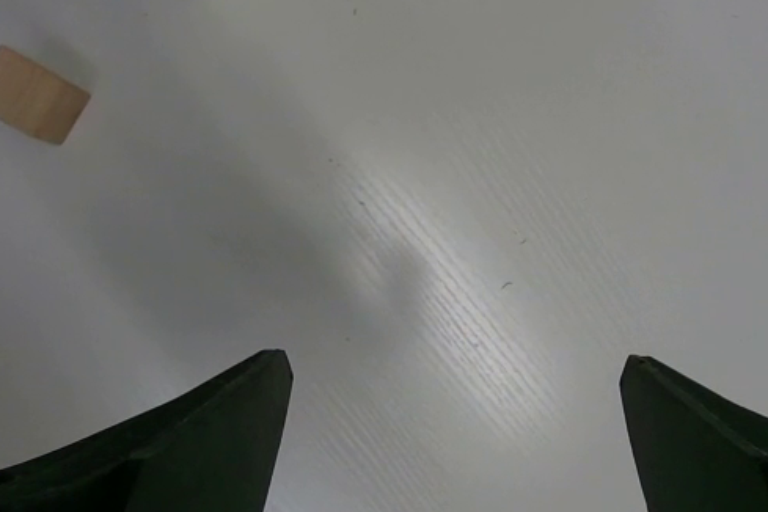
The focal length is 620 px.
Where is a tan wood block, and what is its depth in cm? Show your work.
Location: (16, 90)
Edges: (12, 127), (45, 67)
Span in the image = sqrt((45 - 12)^2 + (127 - 67)^2) = 68 px
True span ≈ 3.0 cm
Distance from the camera = focal length * true span / span in the image = 620 * 3.0 / 68 = 27.4 cm
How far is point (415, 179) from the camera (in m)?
0.34
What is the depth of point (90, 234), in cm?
30.7
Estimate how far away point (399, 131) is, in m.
0.33
